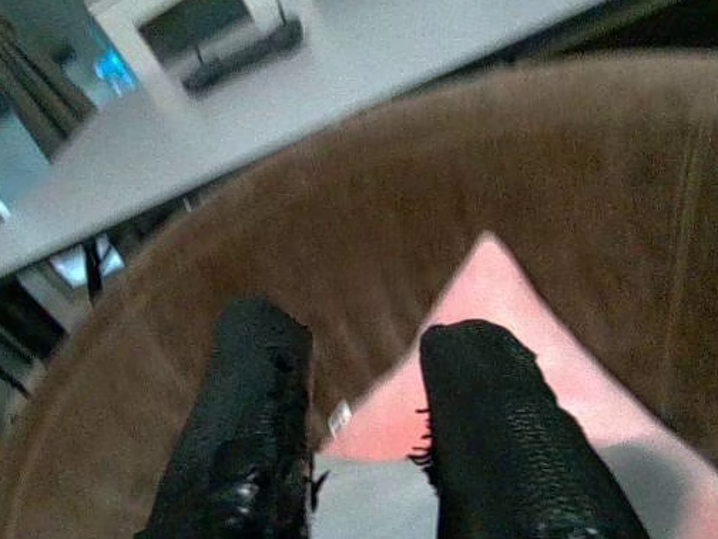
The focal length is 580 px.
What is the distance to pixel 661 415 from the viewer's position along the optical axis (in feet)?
1.334

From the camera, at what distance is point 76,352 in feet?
1.704

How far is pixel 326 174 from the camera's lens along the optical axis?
49.7cm

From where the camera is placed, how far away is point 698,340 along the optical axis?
37.2cm

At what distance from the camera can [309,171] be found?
0.508 metres

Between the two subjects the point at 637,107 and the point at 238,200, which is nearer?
the point at 637,107

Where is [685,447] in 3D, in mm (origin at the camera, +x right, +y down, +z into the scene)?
(214, 117, 389)

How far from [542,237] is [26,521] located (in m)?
0.469

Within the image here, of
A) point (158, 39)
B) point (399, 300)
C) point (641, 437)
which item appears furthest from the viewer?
point (158, 39)

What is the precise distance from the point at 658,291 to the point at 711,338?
40 mm

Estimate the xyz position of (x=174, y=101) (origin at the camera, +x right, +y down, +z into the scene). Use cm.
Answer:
(-30.0, -27.2, 92.9)

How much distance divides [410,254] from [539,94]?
0.503 ft

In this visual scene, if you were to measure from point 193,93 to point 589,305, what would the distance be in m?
0.691

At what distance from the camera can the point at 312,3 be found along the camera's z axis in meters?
1.009

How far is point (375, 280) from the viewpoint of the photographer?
0.474m

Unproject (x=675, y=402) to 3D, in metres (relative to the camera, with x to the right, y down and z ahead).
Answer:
(0.212, 0.089, 0.396)

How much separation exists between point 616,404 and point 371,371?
18.6cm

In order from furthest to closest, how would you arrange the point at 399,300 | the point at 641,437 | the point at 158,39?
the point at 158,39 > the point at 399,300 > the point at 641,437

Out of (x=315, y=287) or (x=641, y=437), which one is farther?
(x=315, y=287)

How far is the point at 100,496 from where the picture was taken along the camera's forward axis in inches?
18.97

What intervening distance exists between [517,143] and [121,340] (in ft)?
1.240

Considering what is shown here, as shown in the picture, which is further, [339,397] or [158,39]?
[158,39]

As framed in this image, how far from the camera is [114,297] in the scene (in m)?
0.538
